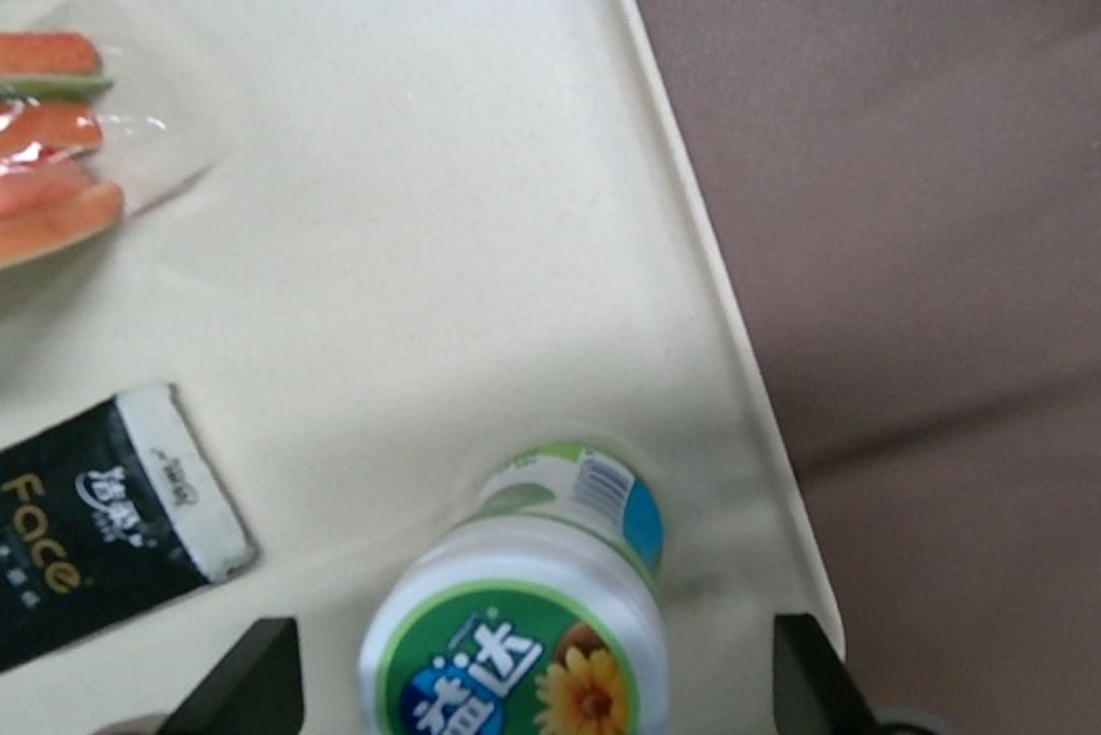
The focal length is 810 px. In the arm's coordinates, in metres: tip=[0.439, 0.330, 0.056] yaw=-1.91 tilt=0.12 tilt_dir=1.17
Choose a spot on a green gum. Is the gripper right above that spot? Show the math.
Green gum: pixel (526, 683)
Spot straight below the gripper: (544, 623)
Offset right in the picture ≈ 0.000 m
Offset up in the picture ≈ -0.001 m
Picture right, in the arm's axes = (cos(yaw), sin(yaw)) = (cos(-1.91), sin(-1.91)) = (-0.333, -0.943)
Picture up, in the arm's axes = (-sin(yaw), cos(yaw)) = (0.943, -0.333)
Move = offset right × picture right + offset up × picture up = 0.000 × (-0.333, -0.943) + (-0.001) × (0.943, -0.333) = (-0.001, 0.000) m
New position = tip + move = (0.439, 0.330) + (-0.001, 0.000) = (0.438, 0.330) m
Length of the move = √((-0.001)² + 0.000²) = 0.001 m
Lined up (within 0.02 m)? 0.001 < 0.02, so yes
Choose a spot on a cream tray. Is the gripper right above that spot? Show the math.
Cream tray: pixel (442, 158)
Spot straight below the gripper: (544, 623)
Offset right in the picture ≈ -0.035 m
Offset up in the picture ≈ 0.096 m
Picture right, in the arm's axes = (cos(yaw), sin(yaw)) = (cos(-1.91), sin(-1.91)) = (-0.333, -0.943)
Picture up, in the arm's axes = (-sin(yaw), cos(yaw)) = (0.943, -0.333)
Move = offset right × picture right + offset up × picture up = -0.035 × (-0.333, -0.943) + 0.096 × (0.943, -0.333) = (0.102, 0.001) m
New position = tip + move = (0.439, 0.330) + (0.102, 0.001) = (0.541, 0.331) m
Length of the move = √(0.102² + 0.001²) = 0.102 m
Lined up (within 0.02 m)? 0.102 ≥ 0.02, so no
